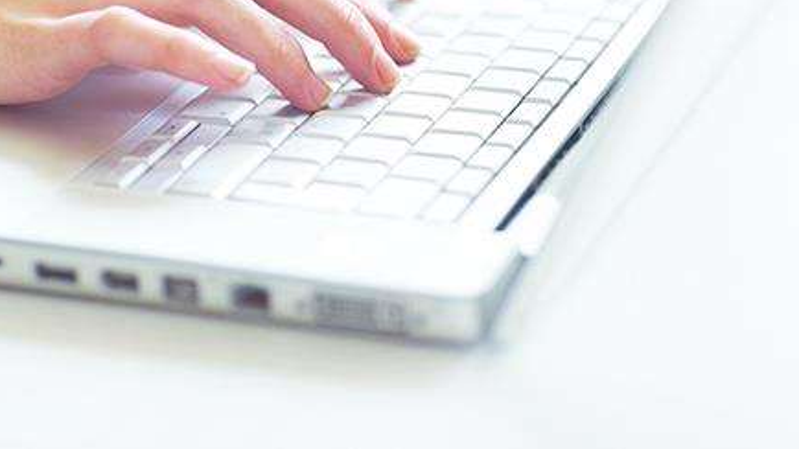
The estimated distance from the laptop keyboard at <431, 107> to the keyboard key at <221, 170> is 0.077 meters.
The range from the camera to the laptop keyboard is 0.809 meters.
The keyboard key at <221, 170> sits 0.768 meters from the camera.
